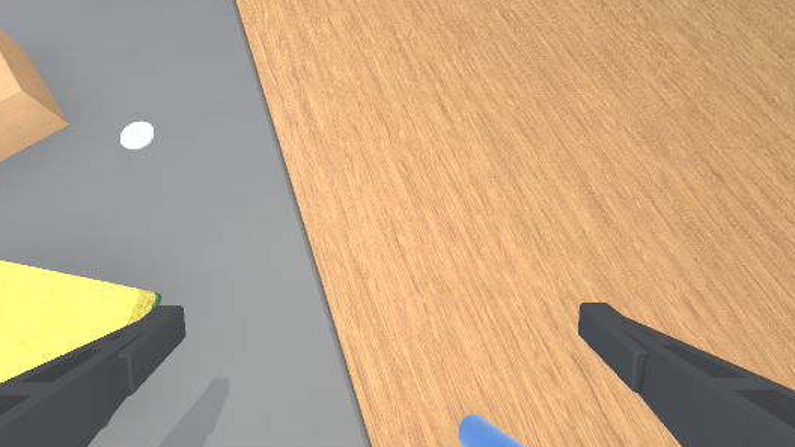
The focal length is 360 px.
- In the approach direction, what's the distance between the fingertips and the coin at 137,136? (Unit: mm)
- 190 millimetres
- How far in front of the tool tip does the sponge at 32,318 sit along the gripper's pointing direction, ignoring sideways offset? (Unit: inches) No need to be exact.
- 4 inches
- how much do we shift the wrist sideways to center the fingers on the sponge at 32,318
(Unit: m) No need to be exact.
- 0.20 metres to the left
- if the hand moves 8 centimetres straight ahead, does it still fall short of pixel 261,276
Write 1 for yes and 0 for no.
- 1
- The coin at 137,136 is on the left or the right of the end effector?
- left
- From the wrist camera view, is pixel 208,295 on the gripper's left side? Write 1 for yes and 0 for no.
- 1
